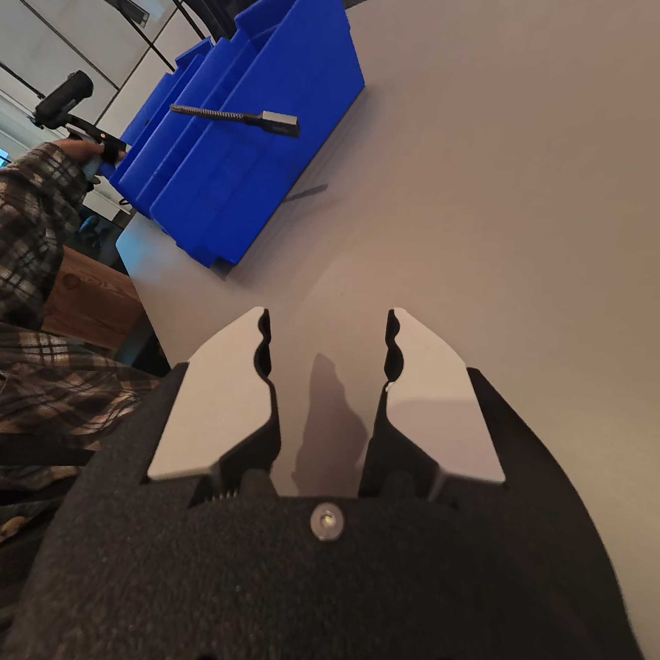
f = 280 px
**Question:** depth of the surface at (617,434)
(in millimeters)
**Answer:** Approx. 114 mm.

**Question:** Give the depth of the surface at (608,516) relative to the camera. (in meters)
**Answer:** Approx. 0.107 m.

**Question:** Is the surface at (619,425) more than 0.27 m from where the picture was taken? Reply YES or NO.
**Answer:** NO.

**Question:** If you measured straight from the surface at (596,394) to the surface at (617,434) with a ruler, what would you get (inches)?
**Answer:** Approx. 0.7 in.

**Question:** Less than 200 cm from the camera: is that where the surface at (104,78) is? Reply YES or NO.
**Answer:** NO.

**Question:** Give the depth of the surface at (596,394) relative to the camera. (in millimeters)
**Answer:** Approx. 122 mm.

